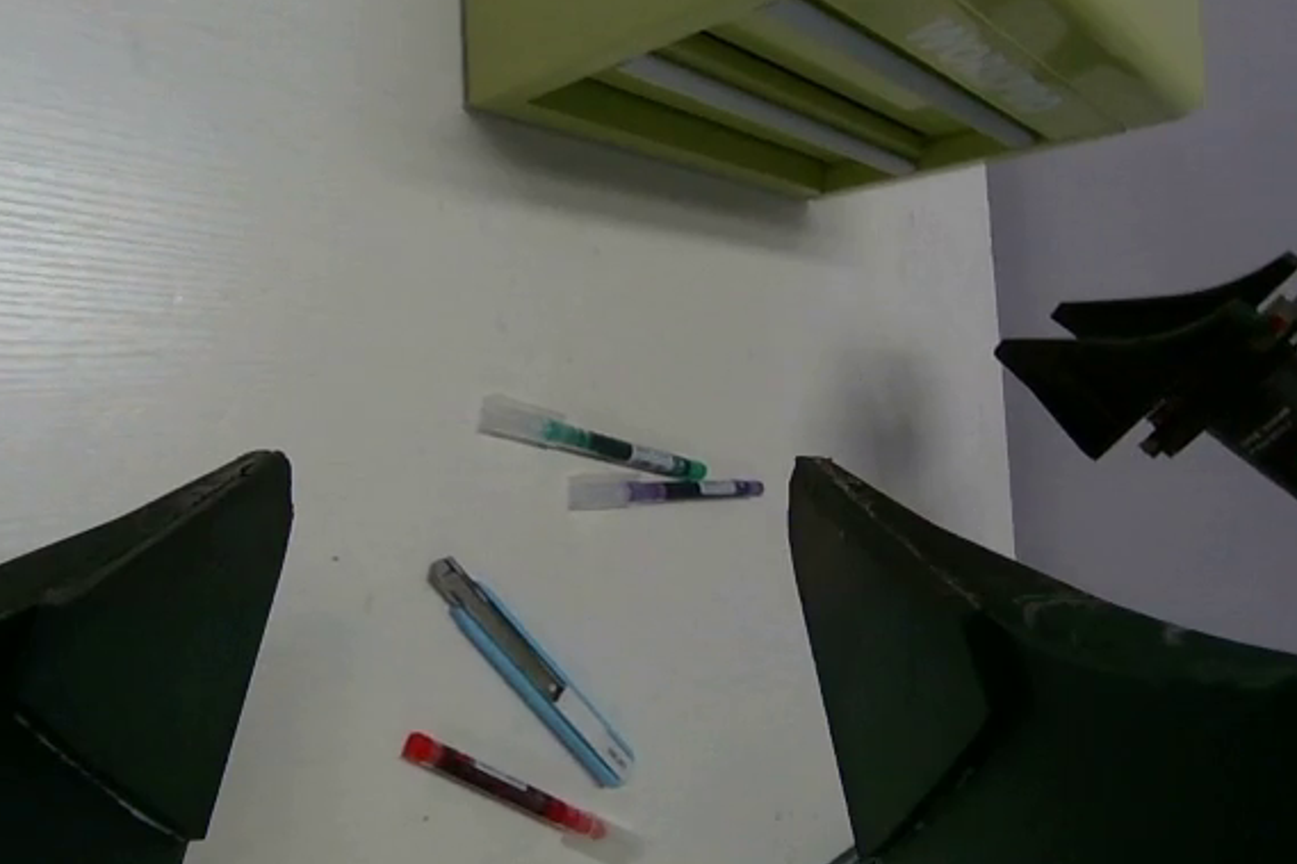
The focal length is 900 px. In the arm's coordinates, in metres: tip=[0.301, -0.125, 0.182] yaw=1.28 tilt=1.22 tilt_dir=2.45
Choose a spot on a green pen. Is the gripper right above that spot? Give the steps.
Green pen: at (509, 420)
Going straight down, the gripper lands at: (138, 492)
Error right in the image ~ 0.145 m
Error up in the image ~ 0.033 m
Image right, in the arm's axes = (cos(yaw), sin(yaw)) = (cos(1.28), sin(1.28)) = (0.287, 0.958)
Image up, in the arm's axes = (-sin(yaw), cos(yaw)) = (-0.958, 0.287)
Move = error right * image right + error up * image up = 0.145 * (0.287, 0.958) + 0.033 * (-0.958, 0.287) = (0.010, 0.148) m
Target = tip + move = (0.301, -0.125) + (0.010, 0.148) = (0.311, 0.023) m
Distance to move = sqrt(0.010**2 + 0.148**2) = 0.148 m
Lined up (within 0.02 m)? 0.148 >= 0.02, so no
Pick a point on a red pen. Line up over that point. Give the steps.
Red pen: at (586, 830)
Going straight down, the gripper lands at: (138, 492)
Error right in the image ~ 0.195 m
Error up in the image ~ -0.139 m
Image right, in the arm's axes = (cos(yaw), sin(yaw)) = (cos(1.28), sin(1.28)) = (0.287, 0.958)
Image up, in the arm's axes = (-sin(yaw), cos(yaw)) = (-0.958, 0.287)
Move = error right * image right + error up * image up = 0.195 * (0.287, 0.958) + (-0.139) * (-0.958, 0.287) = (0.189, 0.147) m
Target = tip + move = (0.301, -0.125) + (0.189, 0.147) = (0.490, 0.022) m
Distance to move = sqrt(0.189**2 + 0.147**2) = 0.239 m
Already lined up (within 0.02 m)? 0.239 >= 0.02, so no
